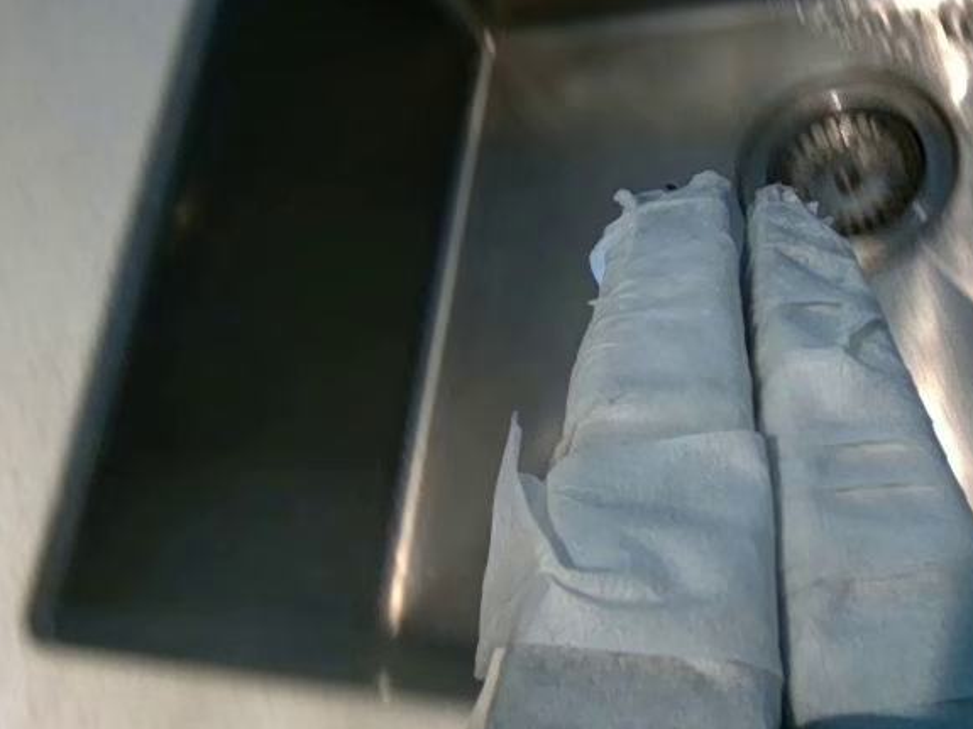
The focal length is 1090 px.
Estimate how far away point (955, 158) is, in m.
0.542
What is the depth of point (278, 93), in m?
0.526
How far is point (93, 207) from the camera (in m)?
0.471
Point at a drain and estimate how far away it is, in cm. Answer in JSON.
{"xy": [848, 141], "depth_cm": 56.4}
